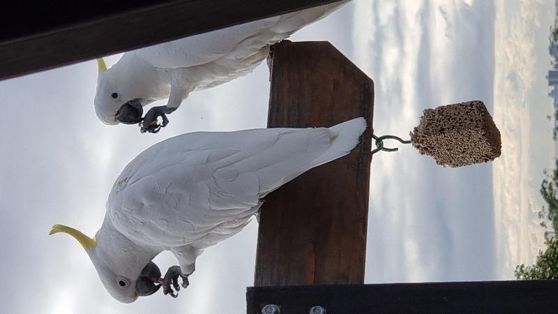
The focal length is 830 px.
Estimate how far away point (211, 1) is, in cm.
65.8
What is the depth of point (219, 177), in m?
1.071
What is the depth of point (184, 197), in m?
1.087
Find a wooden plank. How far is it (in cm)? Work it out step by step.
Position in the image: (327, 190)
Endpoints: (312, 282), (323, 42)
Apparent span = √((323 − 312)² + (282 − 42)²) = 240 px
Actual span ≈ 32.0 cm
Depth = focal length × actual span / apparent span = 830 × 32.0 / 240 = 110.7 cm
